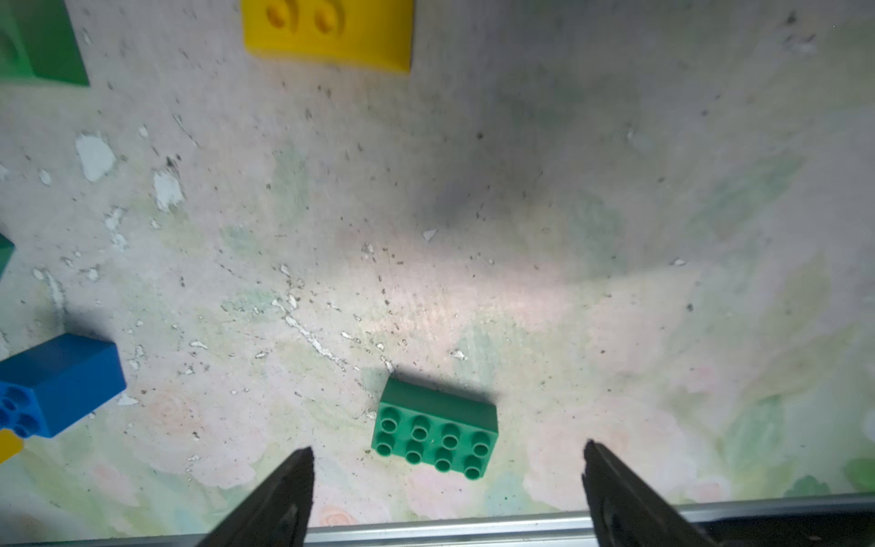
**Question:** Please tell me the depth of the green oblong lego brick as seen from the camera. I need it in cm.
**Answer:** Approximately 16.4 centimetres

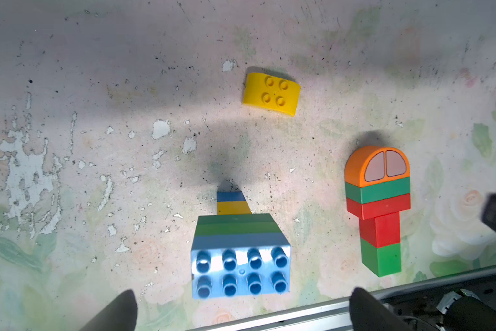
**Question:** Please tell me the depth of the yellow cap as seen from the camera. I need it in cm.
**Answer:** Approximately 23.5 centimetres

